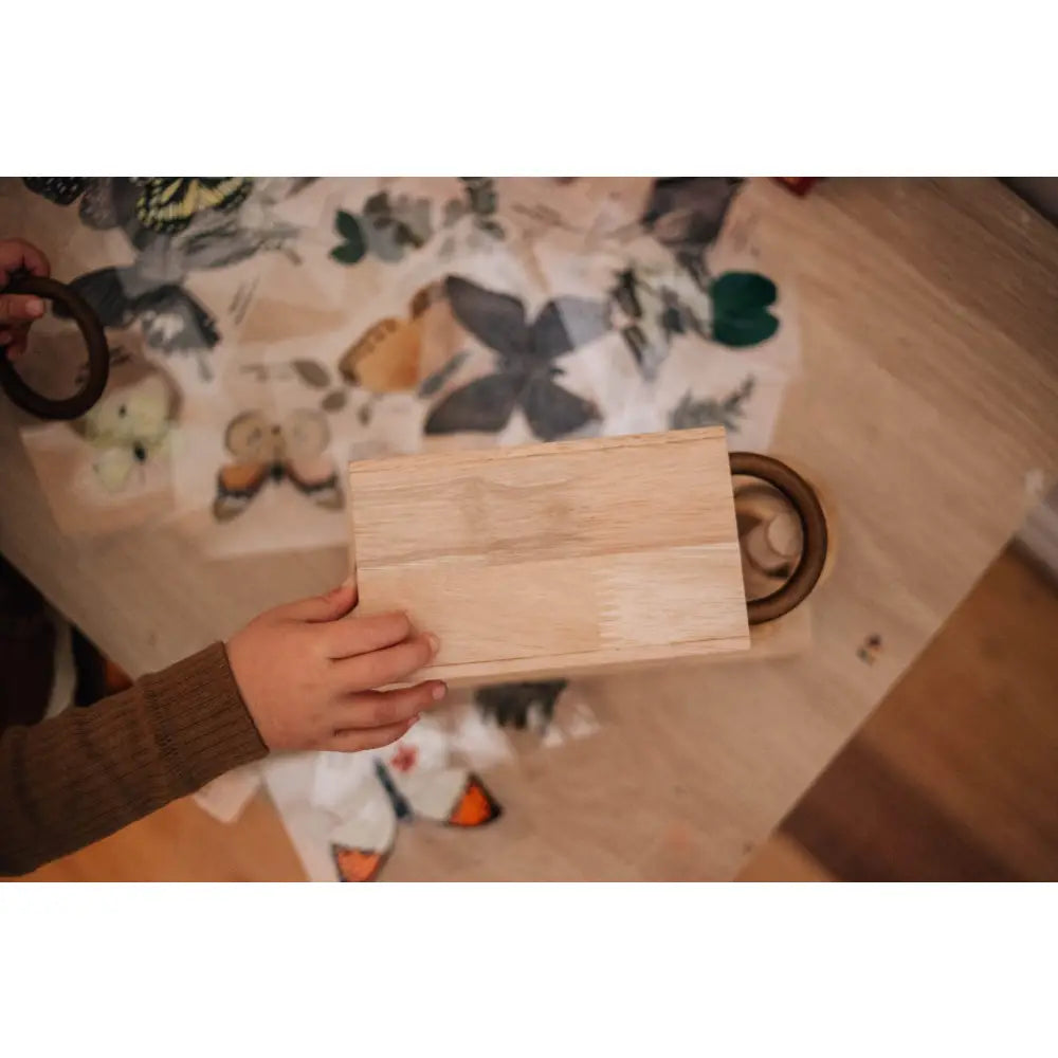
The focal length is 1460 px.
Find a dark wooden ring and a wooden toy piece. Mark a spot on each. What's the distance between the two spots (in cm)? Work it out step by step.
Dark wooden ring: at (807, 532), depth ~ 71.0 cm
Wooden toy piece: at (555, 552), depth ~ 67.5 cm
Offset in the image plane ~ 12.4 cm
Depth offset = 71.0 - 67.5 = 3.5 cm
Straight-line distance = sqrt(offset in the image plane**2 + depth offset**2) = sqrt(12.4**2 + 3.5**2) = 12.9 cm
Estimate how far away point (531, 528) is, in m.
0.677
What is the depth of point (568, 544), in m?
0.676
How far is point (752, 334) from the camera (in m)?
0.832
